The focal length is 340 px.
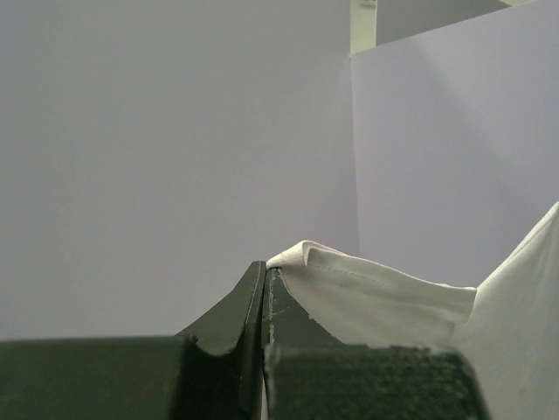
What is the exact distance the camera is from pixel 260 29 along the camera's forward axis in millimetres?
775

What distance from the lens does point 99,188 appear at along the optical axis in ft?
1.91

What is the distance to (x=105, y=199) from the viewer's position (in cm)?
59.2

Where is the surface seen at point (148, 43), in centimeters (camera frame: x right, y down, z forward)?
(-24.5, -30.5, 60.7)

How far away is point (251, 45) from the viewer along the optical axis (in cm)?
76.1

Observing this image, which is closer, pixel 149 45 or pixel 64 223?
pixel 64 223

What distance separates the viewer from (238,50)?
735 millimetres

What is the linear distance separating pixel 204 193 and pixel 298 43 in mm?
457

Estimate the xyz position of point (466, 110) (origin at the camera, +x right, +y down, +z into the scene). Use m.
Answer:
(0.427, -0.240, 0.793)

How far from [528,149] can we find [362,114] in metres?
0.44

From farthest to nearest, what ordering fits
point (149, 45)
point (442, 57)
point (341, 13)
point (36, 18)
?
1. point (341, 13)
2. point (442, 57)
3. point (149, 45)
4. point (36, 18)

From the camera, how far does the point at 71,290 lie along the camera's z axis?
0.57 m

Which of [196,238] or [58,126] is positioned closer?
[58,126]

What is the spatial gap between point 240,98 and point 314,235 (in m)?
0.42

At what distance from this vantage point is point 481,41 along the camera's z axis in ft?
2.43

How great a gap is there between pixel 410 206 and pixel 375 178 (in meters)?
0.14

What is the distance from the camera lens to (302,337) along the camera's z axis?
0.242 feet

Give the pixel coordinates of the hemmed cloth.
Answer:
[367, 293]
